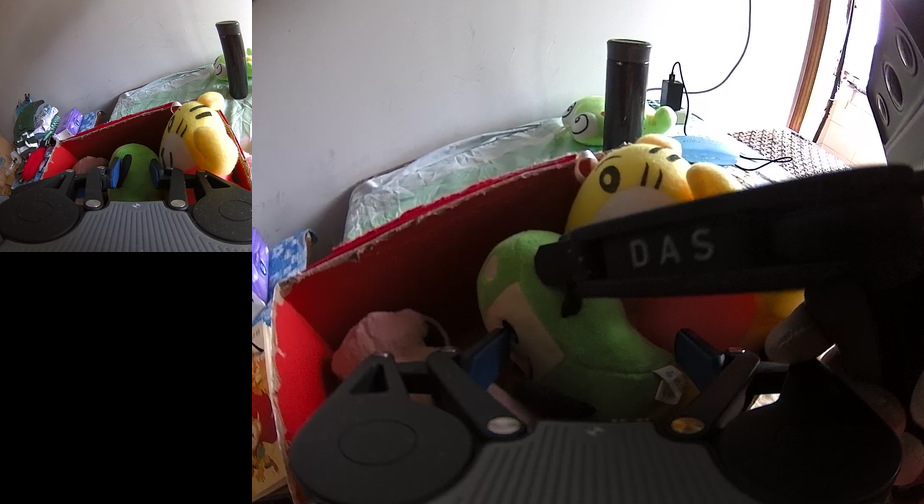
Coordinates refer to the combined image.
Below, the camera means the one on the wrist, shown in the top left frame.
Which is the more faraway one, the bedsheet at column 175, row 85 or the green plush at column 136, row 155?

Comparing how far the bedsheet at column 175, row 85 and the green plush at column 136, row 155 are from the camera, the farther is the bedsheet.

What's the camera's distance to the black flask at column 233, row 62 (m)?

In camera coordinates, the black flask at column 233, row 62 has a depth of 0.249 m.

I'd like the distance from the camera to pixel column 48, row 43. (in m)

The estimated depth of pixel column 48, row 43 from the camera is 0.547 m.

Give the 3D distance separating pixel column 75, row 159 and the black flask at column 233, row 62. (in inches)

The straight-line distance between pixel column 75, row 159 and the black flask at column 233, row 62 is 17.4 in.

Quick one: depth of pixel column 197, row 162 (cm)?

The estimated depth of pixel column 197, row 162 from the camera is 10.9 cm.

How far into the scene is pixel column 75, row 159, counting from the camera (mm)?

Measured from the camera, pixel column 75, row 159 is 312 mm away.

